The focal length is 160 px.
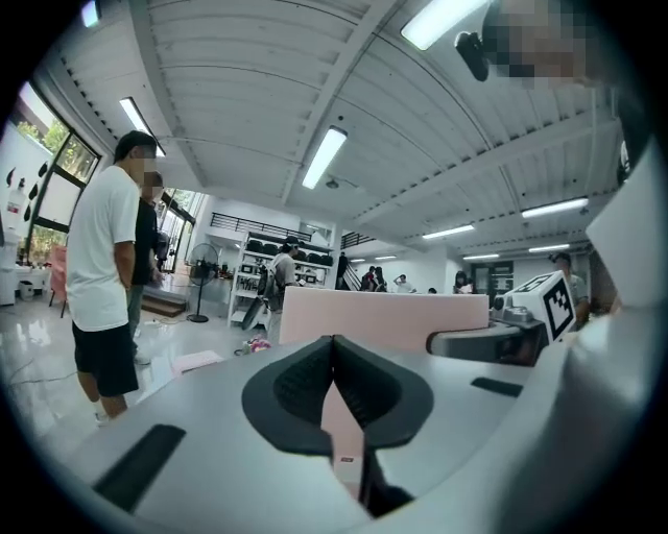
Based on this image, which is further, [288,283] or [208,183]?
[208,183]

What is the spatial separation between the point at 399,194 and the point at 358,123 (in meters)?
1.618

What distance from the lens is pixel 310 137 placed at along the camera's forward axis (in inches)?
60.34

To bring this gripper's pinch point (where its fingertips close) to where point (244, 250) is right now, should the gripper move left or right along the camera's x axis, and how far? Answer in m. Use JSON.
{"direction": "left", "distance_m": 1.646}

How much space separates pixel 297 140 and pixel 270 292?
6.505ft

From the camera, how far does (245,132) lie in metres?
1.613

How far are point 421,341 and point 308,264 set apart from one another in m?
3.073

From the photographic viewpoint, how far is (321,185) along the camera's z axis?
2.800 metres

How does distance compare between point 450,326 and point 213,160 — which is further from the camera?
point 213,160

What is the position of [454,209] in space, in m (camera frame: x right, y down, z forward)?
(2.536, -1.077, 2.675)

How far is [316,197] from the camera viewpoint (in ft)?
10.762

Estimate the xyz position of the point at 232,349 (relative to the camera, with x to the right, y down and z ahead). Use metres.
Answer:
(-1.314, 1.178, 1.715)

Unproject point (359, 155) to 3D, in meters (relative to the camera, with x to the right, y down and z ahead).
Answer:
(0.393, -1.486, 1.957)

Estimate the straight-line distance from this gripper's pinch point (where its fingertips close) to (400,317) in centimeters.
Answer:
7.6

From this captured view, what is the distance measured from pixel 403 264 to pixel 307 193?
3.863 metres

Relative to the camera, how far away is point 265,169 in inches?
95.95

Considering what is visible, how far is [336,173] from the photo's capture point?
242.4 cm

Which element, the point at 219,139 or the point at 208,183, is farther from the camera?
the point at 208,183

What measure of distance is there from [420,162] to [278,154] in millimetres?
2087

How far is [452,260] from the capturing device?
433.7cm

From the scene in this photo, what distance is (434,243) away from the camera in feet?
14.838

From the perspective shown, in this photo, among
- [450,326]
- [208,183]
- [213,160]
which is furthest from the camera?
[208,183]

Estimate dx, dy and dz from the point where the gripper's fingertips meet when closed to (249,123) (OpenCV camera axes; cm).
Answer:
(-103.6, -179.2, 135.4)

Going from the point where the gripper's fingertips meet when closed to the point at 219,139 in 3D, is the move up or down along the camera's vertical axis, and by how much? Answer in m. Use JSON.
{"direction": "up", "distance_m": 1.856}

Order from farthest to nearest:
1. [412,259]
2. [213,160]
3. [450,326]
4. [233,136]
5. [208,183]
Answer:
1. [412,259]
2. [208,183]
3. [213,160]
4. [233,136]
5. [450,326]

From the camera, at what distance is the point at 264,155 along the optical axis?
6.848 feet

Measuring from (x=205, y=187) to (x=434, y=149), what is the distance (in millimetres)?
4315
